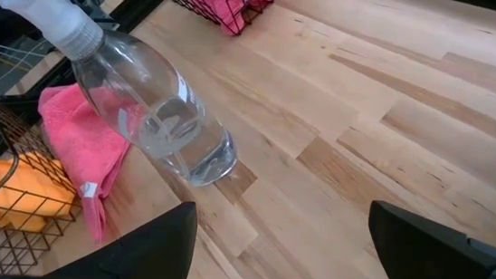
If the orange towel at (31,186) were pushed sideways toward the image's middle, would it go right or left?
Right
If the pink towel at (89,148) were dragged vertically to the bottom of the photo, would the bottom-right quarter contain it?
No
